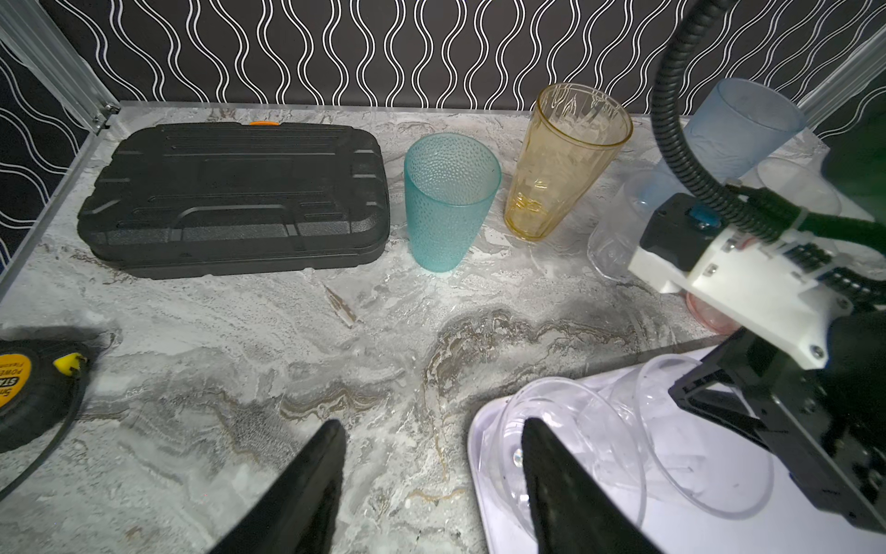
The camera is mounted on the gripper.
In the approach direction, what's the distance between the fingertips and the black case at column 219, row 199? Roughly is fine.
about 20 cm
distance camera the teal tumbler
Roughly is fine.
about 28 cm
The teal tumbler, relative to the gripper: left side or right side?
right
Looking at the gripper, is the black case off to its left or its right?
left
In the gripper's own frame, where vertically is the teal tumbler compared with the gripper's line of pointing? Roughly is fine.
up: 3 cm
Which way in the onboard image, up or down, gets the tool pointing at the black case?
up
